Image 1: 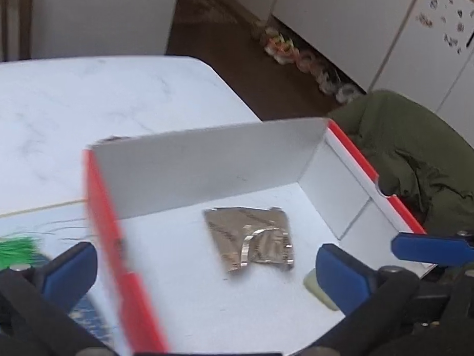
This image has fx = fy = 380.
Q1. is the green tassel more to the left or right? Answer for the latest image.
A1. Left.

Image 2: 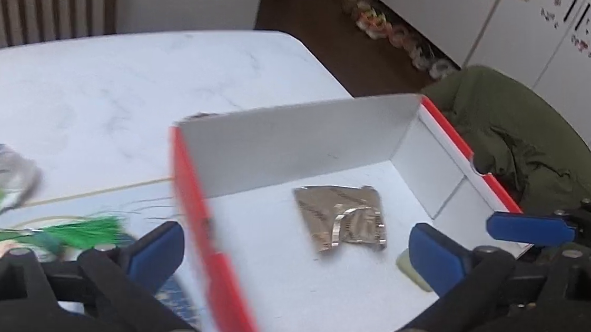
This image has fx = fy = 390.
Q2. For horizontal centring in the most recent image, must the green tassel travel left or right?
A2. Right.

